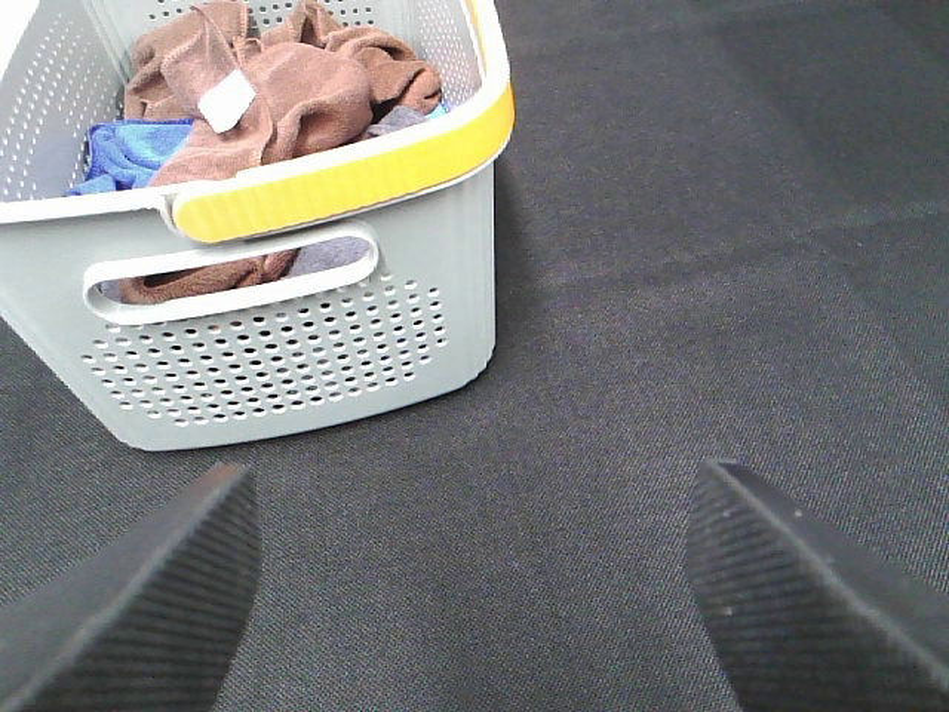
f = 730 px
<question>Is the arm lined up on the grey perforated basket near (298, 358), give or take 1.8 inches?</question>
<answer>no</answer>
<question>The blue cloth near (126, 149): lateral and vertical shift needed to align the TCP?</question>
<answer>8.5 inches to the left, then 0.4 inches up</answer>
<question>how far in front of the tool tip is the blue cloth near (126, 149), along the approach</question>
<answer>15.1 inches</answer>
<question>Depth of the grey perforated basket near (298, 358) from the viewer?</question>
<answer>14.6 inches</answer>
